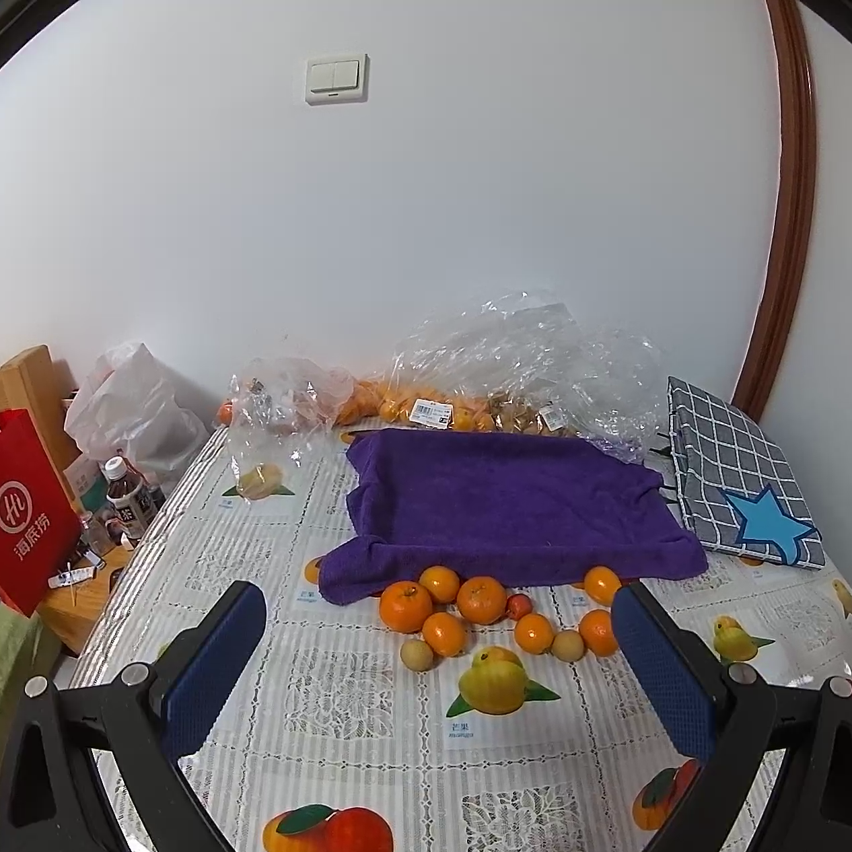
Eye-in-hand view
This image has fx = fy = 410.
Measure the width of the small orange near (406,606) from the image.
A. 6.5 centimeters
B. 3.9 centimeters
B.
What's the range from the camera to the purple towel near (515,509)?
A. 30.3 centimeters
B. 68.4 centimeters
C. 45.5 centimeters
C.
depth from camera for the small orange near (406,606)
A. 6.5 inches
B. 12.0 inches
B.
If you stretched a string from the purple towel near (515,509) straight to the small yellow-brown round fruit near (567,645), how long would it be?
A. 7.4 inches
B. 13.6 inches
A.
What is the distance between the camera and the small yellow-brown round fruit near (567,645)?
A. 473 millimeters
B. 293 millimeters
B.
